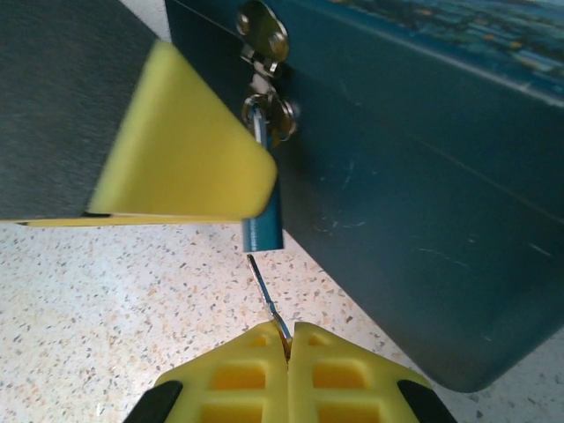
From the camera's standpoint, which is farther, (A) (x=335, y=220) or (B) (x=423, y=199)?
(A) (x=335, y=220)

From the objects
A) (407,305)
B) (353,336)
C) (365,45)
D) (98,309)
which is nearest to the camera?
(365,45)

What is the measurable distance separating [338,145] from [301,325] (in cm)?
4.6

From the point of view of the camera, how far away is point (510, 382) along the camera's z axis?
130 millimetres

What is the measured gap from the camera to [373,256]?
9.4 centimetres

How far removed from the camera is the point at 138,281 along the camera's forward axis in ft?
0.701

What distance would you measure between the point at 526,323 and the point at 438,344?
0.029 meters

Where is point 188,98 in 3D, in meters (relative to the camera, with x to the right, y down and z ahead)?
(-0.018, -0.022, 0.065)

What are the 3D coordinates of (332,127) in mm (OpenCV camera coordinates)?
(12, -21, 81)

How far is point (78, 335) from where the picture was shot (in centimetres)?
21.0

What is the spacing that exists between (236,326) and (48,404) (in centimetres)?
12.2

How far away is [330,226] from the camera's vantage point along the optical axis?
0.345 ft

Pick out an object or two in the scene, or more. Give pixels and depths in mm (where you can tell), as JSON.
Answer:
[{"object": "padlock", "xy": [263, 225], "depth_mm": 86}, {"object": "key", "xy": [262, 285]}]

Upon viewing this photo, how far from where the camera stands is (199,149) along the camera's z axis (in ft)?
0.226

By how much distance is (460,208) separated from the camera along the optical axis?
0.063m

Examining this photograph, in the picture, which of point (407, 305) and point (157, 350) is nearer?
point (407, 305)

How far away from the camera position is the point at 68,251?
9.78 inches

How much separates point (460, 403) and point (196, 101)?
144 millimetres
